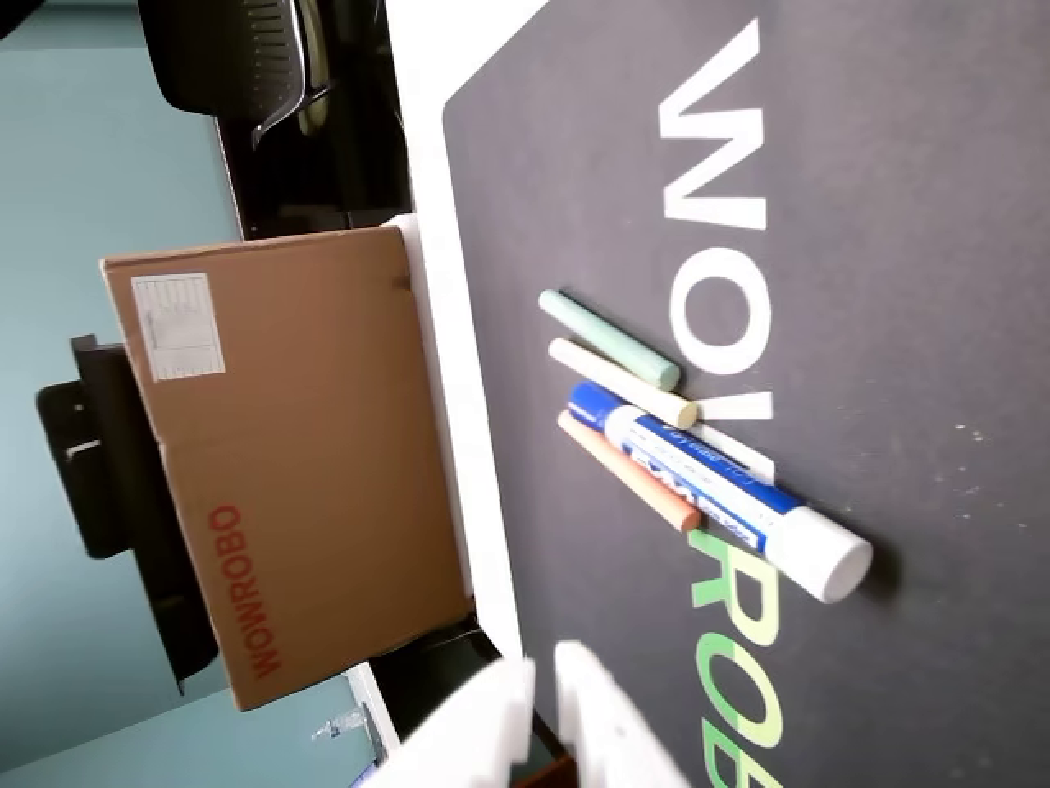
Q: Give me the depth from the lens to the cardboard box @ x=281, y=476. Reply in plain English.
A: Depth: 0.473 meters.
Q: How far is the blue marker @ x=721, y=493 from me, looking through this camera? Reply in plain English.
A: Depth: 0.164 meters.
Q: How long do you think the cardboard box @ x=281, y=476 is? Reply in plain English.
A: 0.390 meters.
